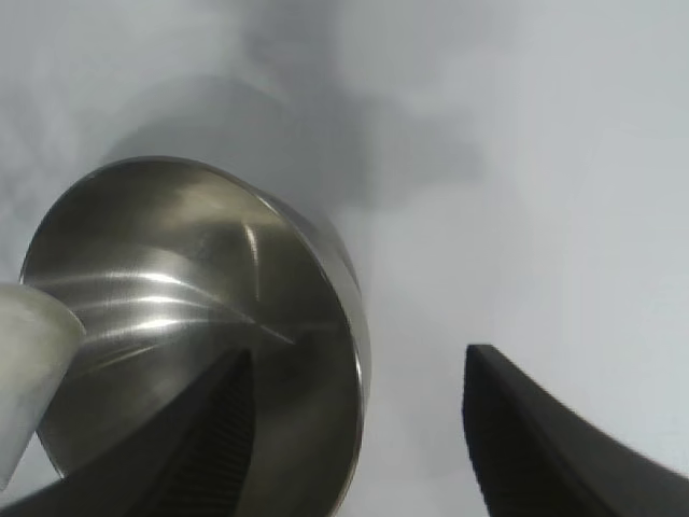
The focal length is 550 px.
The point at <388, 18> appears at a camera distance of 28.7 cm.
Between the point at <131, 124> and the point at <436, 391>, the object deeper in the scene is the point at <131, 124>.
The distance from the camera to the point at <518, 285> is 27.0 cm.
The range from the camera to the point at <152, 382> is 30.1 cm.
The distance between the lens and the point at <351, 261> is 29.4 cm.
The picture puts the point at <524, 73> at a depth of 26.8 cm.
